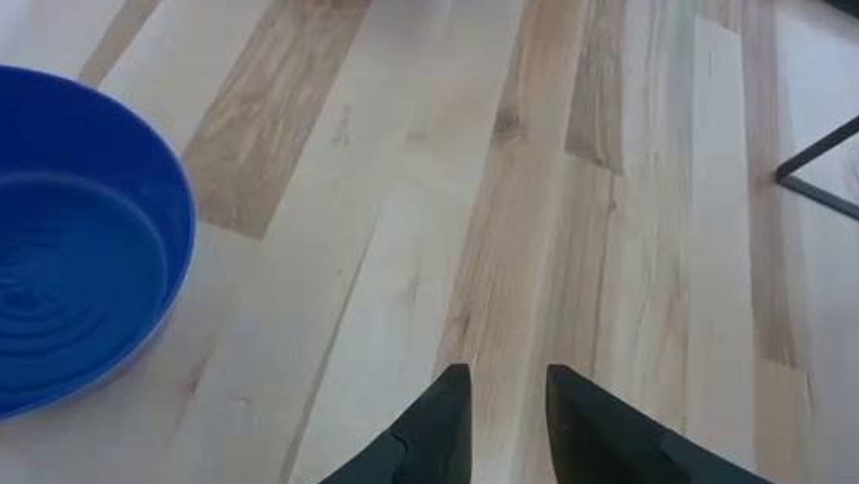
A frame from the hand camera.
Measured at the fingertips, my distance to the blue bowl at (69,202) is 7.6 inches.
